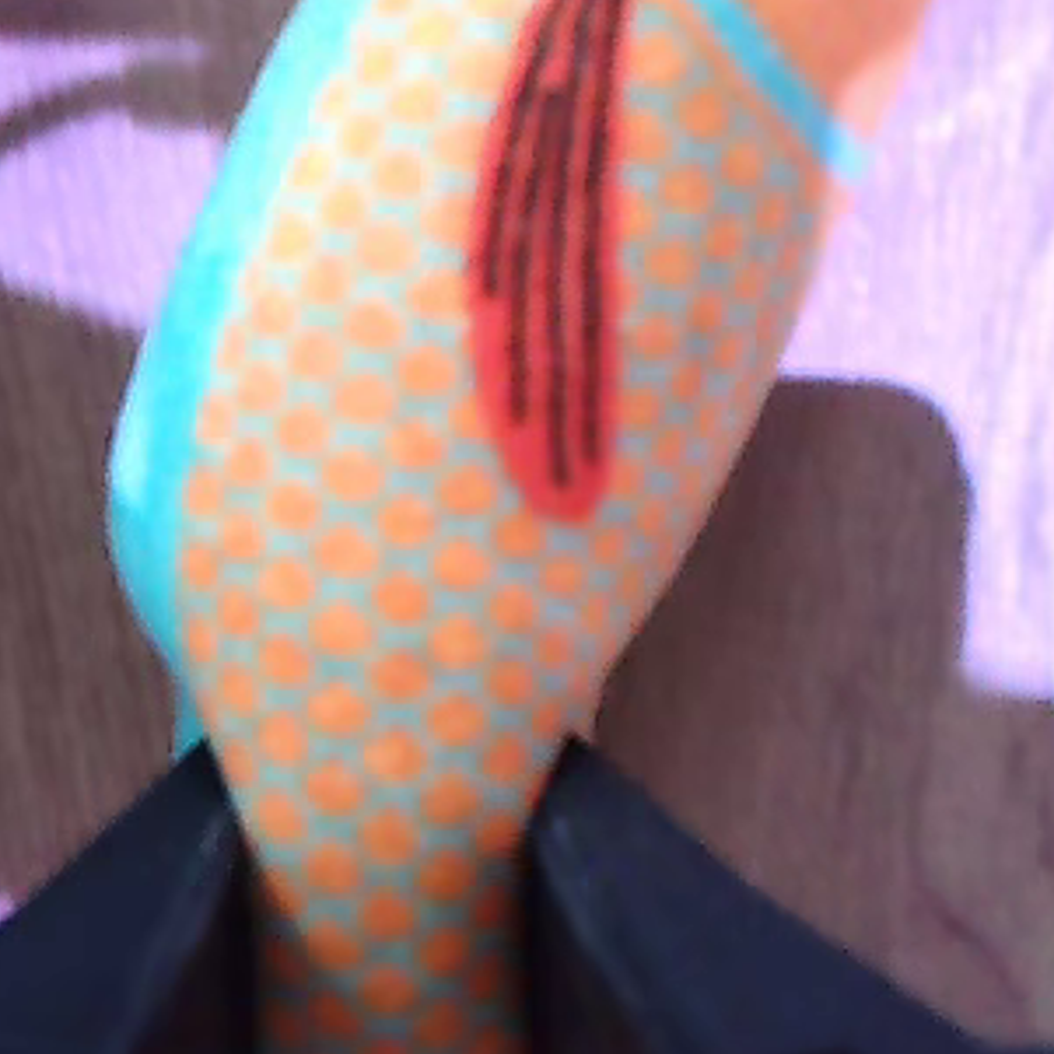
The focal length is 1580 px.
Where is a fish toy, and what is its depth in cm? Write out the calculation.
Position in the image: (537, 421)
Edges: (206, 206), (760, 403)
Size in pixels = sqrt((760 - 206)^2 + (403 - 206)^2) = 588 px
Actual size: about 4.4 cm
Depth = focal length * actual size / size in pixels = 1580 * 4.4 / 588 = 11.8 cm
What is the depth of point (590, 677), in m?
0.12
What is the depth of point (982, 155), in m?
0.14
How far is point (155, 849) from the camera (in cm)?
10.2
